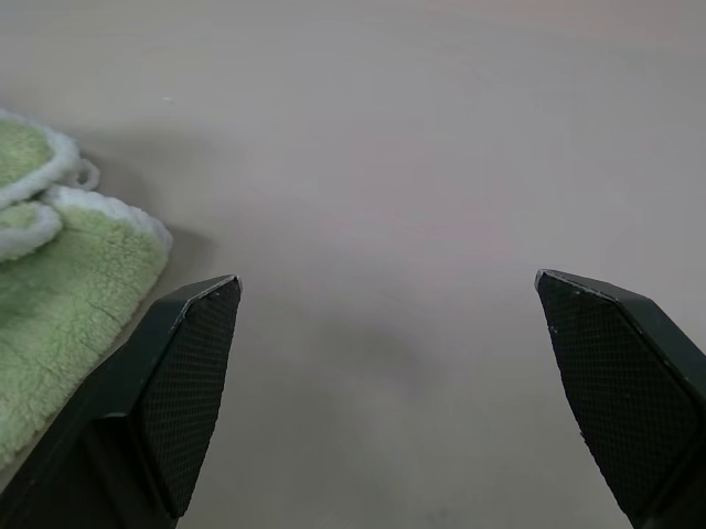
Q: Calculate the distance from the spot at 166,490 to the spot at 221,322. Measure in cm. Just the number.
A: 3.5
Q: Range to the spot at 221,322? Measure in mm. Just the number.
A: 91
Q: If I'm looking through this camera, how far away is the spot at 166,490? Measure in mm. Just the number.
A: 64
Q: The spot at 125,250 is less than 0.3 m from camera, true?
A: yes
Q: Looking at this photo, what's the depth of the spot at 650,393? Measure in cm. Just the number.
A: 6.5
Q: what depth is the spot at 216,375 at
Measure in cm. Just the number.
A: 8.7
